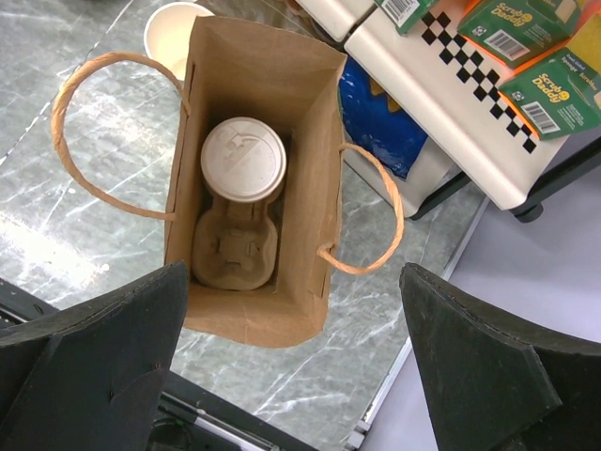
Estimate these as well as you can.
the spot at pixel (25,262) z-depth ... 457 millimetres
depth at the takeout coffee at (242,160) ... 386 millimetres
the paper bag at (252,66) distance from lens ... 314 millimetres
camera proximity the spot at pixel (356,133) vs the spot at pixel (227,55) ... the spot at pixel (227,55)
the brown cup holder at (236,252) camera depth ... 497 millimetres
